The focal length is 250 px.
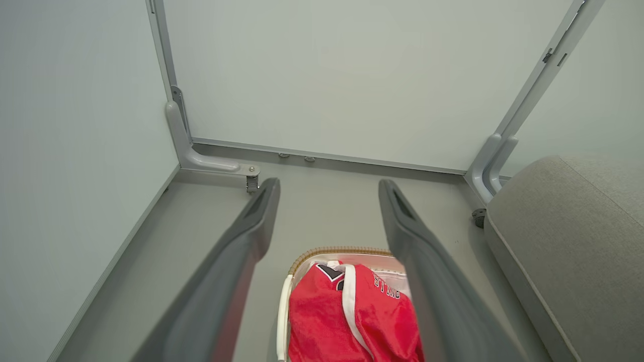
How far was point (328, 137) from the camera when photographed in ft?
2.667

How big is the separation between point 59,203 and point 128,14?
0.353 metres

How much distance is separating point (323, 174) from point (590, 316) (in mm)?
748

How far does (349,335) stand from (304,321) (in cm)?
7.4

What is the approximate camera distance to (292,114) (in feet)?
2.502

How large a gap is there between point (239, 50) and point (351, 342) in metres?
0.718

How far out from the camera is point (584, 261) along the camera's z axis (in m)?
0.421

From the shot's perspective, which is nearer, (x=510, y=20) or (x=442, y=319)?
(x=442, y=319)

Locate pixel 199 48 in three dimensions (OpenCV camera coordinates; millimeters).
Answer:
(-330, -382, 638)

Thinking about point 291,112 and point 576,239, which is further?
point 291,112

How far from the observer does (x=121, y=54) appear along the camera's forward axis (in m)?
0.418

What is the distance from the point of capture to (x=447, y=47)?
2.088 ft

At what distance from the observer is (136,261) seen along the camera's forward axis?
55.9 centimetres

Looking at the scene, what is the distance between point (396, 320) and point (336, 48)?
646mm

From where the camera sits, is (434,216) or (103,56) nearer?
(103,56)

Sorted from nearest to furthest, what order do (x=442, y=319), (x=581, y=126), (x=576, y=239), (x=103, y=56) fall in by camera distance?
(x=442, y=319) → (x=103, y=56) → (x=576, y=239) → (x=581, y=126)

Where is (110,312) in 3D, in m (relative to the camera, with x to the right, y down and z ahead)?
(-0.431, 0.247, 0.470)

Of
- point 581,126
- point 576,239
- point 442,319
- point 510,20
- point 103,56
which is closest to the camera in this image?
point 442,319

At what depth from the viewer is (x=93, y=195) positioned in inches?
15.50

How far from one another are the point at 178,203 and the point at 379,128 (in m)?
0.661

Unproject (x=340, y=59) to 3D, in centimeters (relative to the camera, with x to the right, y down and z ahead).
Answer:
(4.9, -35.8, 65.8)

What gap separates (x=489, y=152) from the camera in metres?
0.837

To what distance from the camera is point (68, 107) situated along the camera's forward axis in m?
0.327
